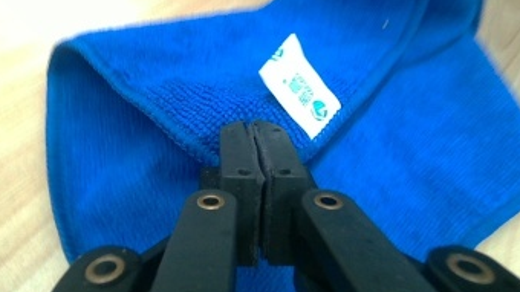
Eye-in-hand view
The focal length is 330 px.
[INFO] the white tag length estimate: 3.7 cm
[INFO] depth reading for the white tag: 13.6 cm
